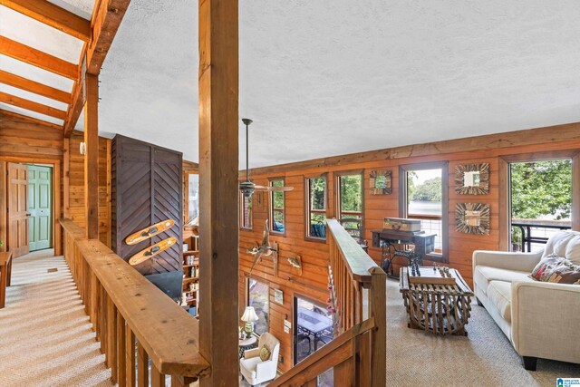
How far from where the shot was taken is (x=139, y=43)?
2.58m

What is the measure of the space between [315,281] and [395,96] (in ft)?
14.5

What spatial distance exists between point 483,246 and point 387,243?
49.4 inches

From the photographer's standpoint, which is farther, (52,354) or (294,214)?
(294,214)

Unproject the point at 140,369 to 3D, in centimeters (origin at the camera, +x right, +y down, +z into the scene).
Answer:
(-63, 74, 123)

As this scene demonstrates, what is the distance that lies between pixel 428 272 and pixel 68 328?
132 inches

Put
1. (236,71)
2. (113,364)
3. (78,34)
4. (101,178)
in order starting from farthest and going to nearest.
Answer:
1. (101,178)
2. (78,34)
3. (113,364)
4. (236,71)

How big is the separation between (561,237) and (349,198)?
3357 mm

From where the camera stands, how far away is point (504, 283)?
277 centimetres

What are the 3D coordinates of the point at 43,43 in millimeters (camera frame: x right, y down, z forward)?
(-2531, -1538, 3021)

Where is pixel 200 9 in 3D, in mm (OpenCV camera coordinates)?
(-291, -600, 958)

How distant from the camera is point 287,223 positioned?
7.10 meters

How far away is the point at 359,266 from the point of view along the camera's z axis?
61.2 inches

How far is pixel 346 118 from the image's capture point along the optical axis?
3.88 metres

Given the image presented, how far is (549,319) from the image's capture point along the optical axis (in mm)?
2059

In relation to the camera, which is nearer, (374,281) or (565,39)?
(374,281)

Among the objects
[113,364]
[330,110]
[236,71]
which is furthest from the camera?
[330,110]

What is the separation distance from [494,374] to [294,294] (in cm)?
509

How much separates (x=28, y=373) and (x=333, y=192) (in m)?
5.08

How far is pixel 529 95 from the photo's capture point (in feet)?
9.22

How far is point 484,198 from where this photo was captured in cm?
398

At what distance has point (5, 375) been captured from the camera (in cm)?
179

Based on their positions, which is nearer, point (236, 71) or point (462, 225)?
point (236, 71)
